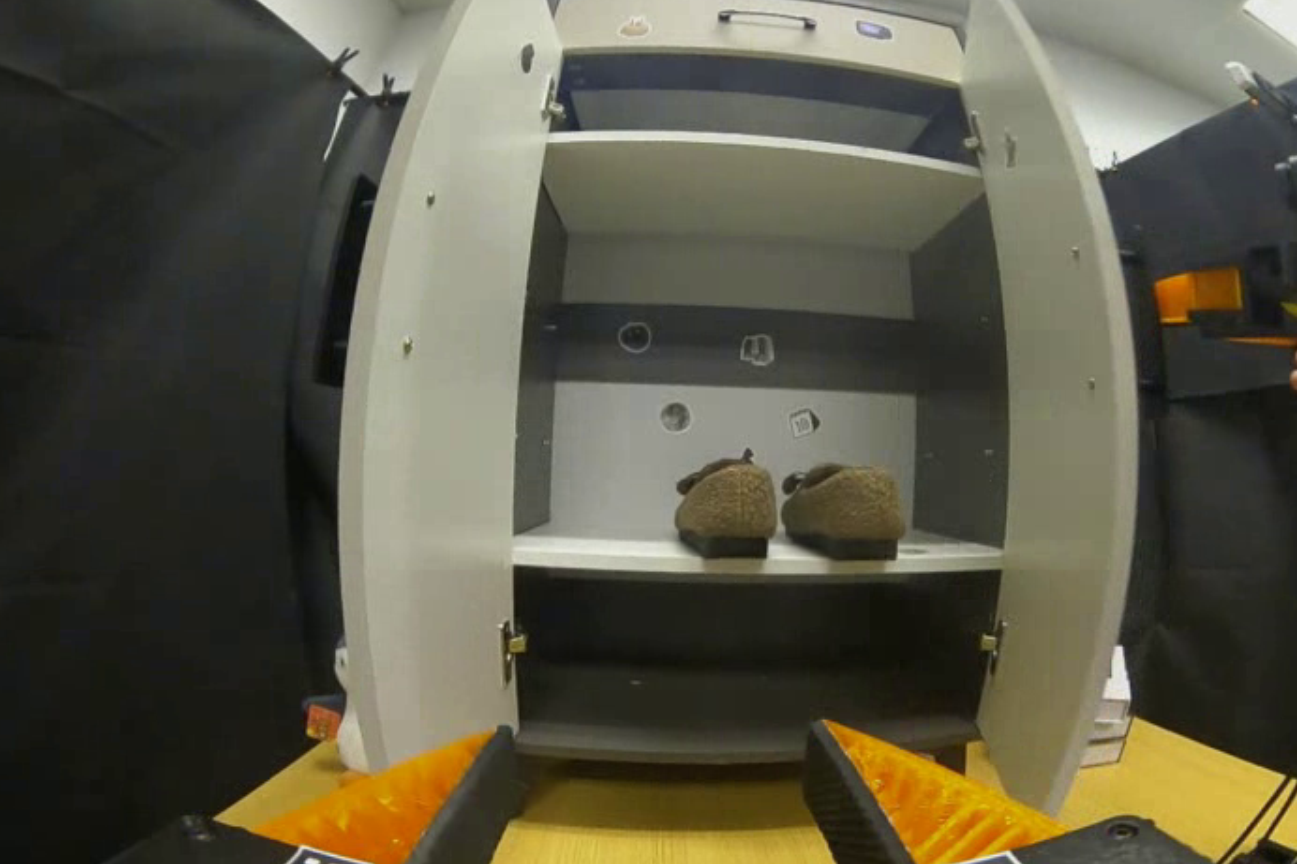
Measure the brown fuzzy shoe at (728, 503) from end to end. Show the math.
Actual size: about 8.1 cm
Edge pixels: (676, 506), (772, 502)
Size in pixels = sqrt((772 - 676)^2 + (506 - 502)^2) = 96 px
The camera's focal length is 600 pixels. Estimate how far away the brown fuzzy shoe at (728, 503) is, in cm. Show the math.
Distance = focal length * actual size / size in pixels = 600 * 8.1 / 96 = 50.6 cm
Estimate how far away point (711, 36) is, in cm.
50.0
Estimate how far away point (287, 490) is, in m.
0.861
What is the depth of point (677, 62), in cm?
52.9
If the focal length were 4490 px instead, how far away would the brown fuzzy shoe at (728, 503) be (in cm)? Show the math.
Distance = focal length * actual size / size in pixels = 4490 * 8.1 / 96 = 378.8 cm
